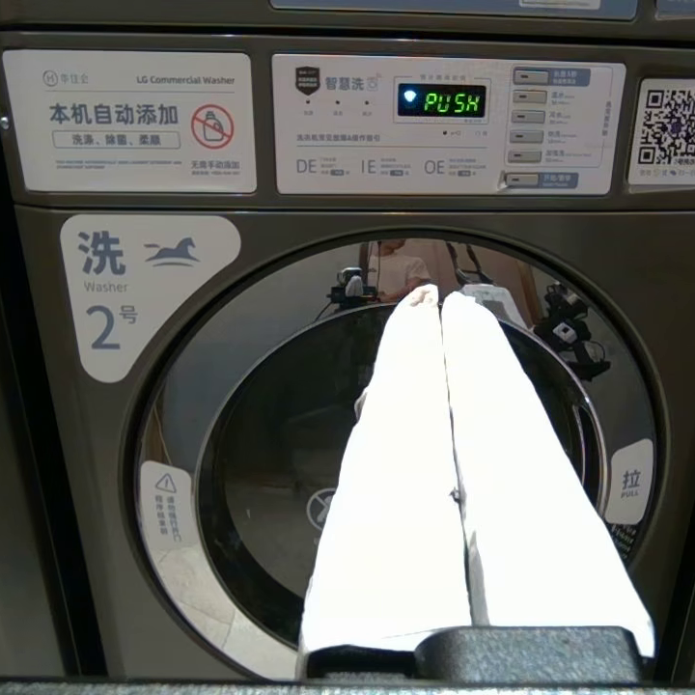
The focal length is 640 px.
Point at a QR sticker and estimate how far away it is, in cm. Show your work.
Location: (692, 109)
Endpoints: (690, 184), (692, 80)
Apparent size = sqrt((692 - 690)^2 + (184 - 80)^2) = 104 px
True size: about 8.4 cm
Depth = focal length * true size / apparent size = 640 * 8.4 / 104 = 51.7 cm
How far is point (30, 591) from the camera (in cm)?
69.7
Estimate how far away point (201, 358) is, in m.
0.576
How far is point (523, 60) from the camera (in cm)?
49.5
